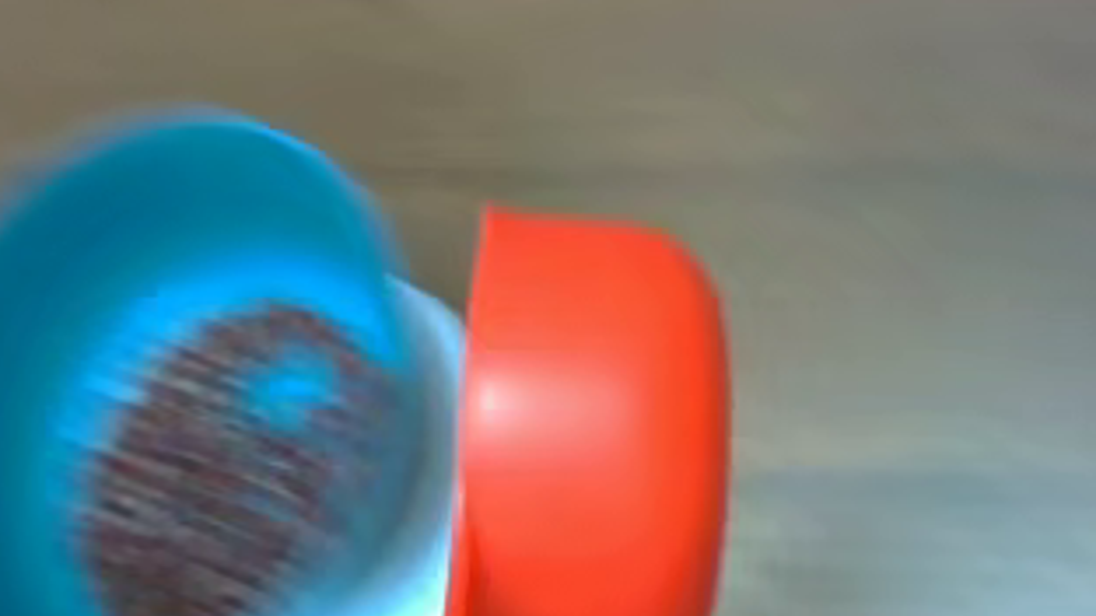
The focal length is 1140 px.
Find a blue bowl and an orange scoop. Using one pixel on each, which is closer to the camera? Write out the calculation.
Blue bowl: at (194, 218), depth ≈ 34.9 cm
Orange scoop: at (590, 509), depth ≈ 11.1 cm
Comparison: 11.1 < 34.9
Closer to the camera: orange scoop
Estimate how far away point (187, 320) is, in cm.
37.0
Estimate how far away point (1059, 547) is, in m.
0.299
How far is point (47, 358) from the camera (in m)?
0.362
